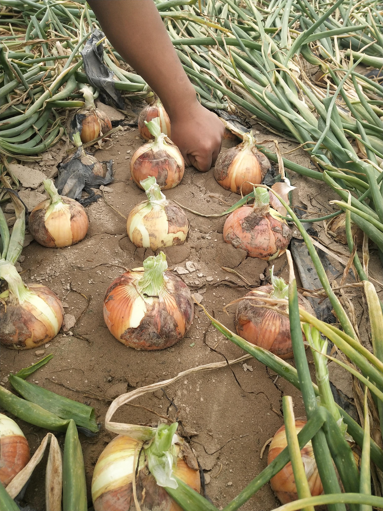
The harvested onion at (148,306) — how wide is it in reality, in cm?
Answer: I'd estimate 9.5 cm.
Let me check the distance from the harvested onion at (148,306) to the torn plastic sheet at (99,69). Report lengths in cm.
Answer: About 53.8 cm, straight-line.
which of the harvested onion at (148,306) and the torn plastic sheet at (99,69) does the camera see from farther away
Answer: Looks like the torn plastic sheet.
